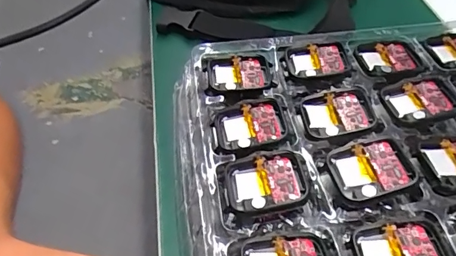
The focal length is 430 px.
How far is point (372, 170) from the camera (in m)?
0.23
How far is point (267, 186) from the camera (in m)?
0.23
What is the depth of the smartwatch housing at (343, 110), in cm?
27.1
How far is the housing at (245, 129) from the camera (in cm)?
26.6
